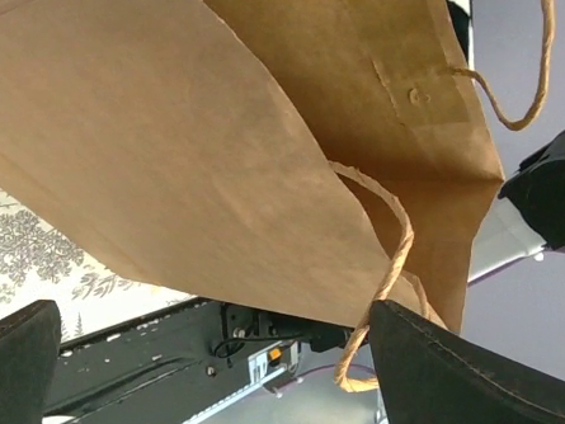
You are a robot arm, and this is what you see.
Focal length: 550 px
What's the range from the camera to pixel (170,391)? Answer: 0.543 m
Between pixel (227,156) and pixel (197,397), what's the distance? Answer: 0.424 m
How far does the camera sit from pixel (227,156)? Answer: 0.219 m
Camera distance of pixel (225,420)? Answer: 0.613 m
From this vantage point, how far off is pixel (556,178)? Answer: 0.397 m
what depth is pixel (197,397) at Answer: 0.573 m
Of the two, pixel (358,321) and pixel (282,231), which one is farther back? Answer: Pixel (358,321)
